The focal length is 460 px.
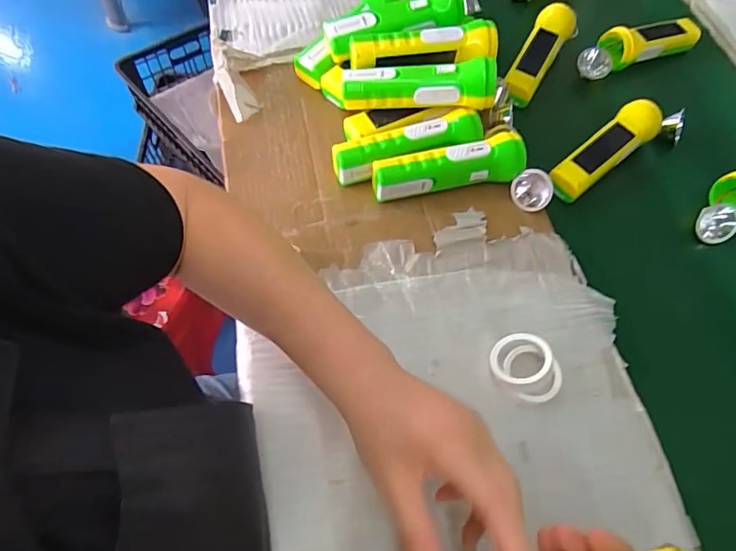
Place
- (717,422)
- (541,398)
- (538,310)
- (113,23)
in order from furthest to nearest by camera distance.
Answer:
1. (113,23)
2. (717,422)
3. (538,310)
4. (541,398)

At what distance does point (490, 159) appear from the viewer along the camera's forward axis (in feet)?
1.545

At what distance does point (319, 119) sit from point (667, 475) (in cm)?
49.8

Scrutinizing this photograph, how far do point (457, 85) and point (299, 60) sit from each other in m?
0.187

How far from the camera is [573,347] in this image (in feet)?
1.367

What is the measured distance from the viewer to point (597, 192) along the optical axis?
515mm

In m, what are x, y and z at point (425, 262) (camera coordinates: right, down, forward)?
(0.059, -0.013, 0.461)

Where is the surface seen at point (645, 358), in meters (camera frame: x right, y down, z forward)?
(0.333, 0.100, 0.527)

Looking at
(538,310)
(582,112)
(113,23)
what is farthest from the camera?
(113,23)

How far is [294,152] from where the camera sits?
0.513m

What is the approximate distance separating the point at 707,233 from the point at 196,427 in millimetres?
528

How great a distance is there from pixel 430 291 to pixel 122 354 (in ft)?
0.911

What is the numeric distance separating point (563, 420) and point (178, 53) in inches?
48.39

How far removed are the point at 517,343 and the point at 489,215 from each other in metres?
0.151

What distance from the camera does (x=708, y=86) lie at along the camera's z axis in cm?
58.5

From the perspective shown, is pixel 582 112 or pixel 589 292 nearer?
pixel 589 292

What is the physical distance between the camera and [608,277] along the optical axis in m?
0.532

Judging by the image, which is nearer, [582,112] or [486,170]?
[486,170]

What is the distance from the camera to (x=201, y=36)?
3.951 ft

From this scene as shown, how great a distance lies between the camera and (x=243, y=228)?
13.56 inches

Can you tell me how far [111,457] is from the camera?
20.0 centimetres

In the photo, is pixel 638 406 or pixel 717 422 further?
pixel 717 422

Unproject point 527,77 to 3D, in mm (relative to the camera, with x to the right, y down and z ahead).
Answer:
(190, -234, 551)
